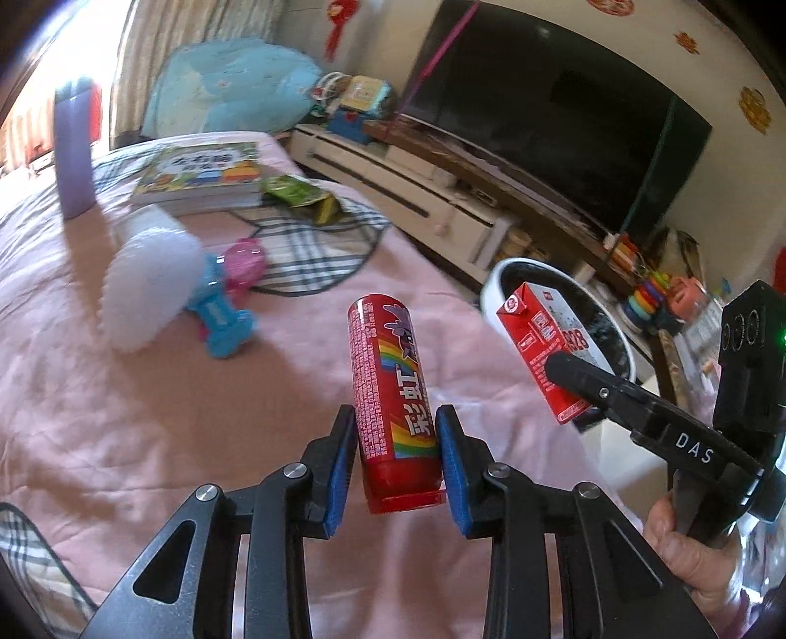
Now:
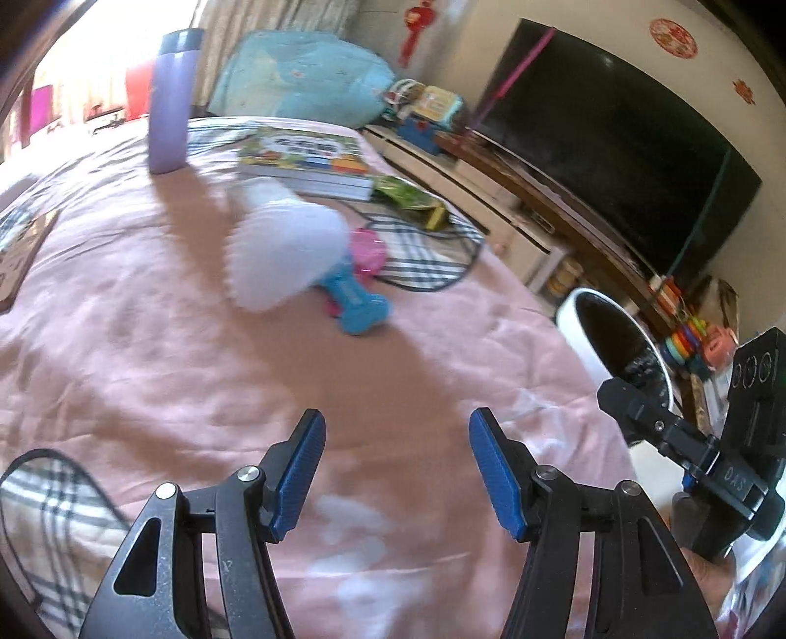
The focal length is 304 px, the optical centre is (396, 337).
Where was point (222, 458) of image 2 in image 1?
[113, 498]
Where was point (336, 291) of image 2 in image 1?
[205, 314]
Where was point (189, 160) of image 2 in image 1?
[98, 198]
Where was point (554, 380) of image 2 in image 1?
[474, 371]
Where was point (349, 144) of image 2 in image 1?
[248, 150]
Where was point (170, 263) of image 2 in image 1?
[72, 312]
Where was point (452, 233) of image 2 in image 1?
[350, 223]
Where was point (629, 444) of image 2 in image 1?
[583, 429]
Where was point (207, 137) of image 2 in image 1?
[116, 170]
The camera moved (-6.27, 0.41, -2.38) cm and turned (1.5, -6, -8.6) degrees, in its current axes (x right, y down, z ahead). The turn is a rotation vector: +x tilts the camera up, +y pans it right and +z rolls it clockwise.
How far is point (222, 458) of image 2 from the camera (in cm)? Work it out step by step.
Match in image 1: (113, 498)
Lens distortion: too large to triangulate
Depth by eye ≈ 12.6 cm
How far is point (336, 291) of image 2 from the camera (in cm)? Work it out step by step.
Match in image 1: (205, 314)
Lens distortion: too large to triangulate
Depth by eye ≈ 21.1 cm
